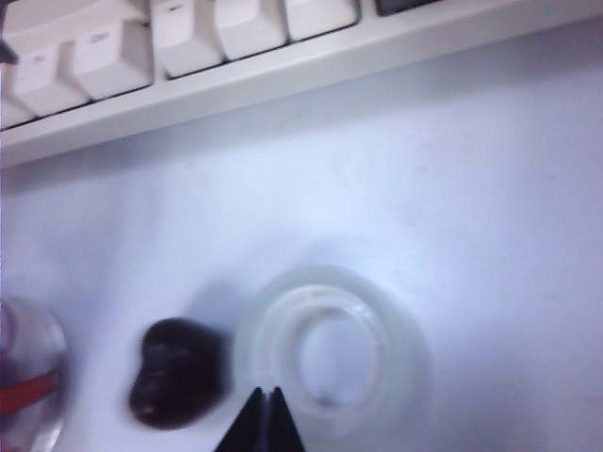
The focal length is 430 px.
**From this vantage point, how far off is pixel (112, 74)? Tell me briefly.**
From the lens, pixel (112, 74) is about 12.6 centimetres away.

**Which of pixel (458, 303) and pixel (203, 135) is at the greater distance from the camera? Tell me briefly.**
Of pixel (458, 303) and pixel (203, 135), the one farther from the camera is pixel (203, 135).

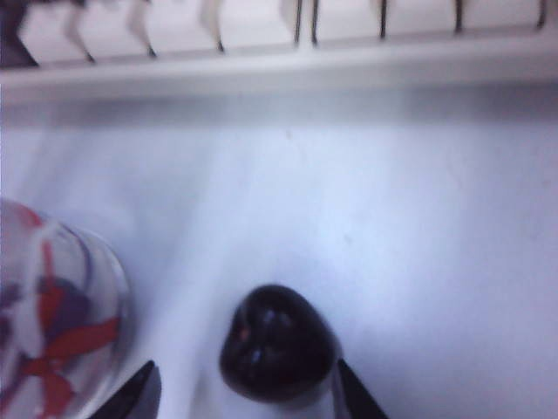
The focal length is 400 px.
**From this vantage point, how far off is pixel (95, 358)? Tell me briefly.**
From the lens, pixel (95, 358) is about 11.6 centimetres away.

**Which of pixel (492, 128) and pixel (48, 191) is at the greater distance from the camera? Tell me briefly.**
Of pixel (492, 128) and pixel (48, 191), the one farther from the camera is pixel (48, 191).

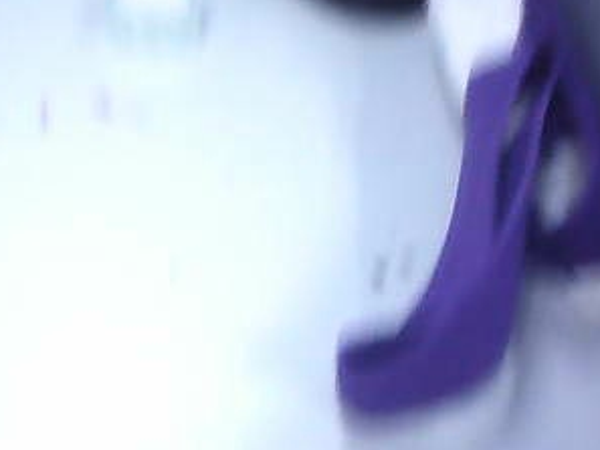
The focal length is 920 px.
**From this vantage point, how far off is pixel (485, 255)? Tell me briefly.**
From the lens, pixel (485, 255) is about 26.4 centimetres away.

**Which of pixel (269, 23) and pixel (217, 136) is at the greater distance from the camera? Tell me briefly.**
Of pixel (269, 23) and pixel (217, 136), the one farther from the camera is pixel (269, 23).

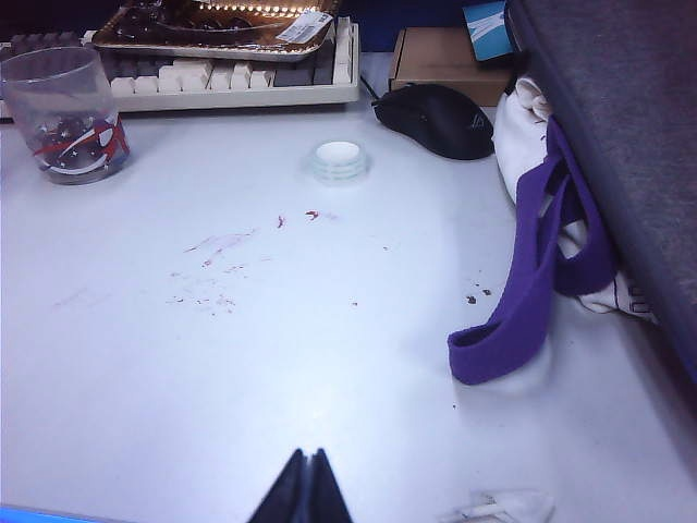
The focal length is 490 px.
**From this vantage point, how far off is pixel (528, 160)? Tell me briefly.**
From the lens, pixel (528, 160) is about 34.5 centimetres away.

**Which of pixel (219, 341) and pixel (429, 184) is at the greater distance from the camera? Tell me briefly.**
Of pixel (219, 341) and pixel (429, 184), the one farther from the camera is pixel (429, 184).

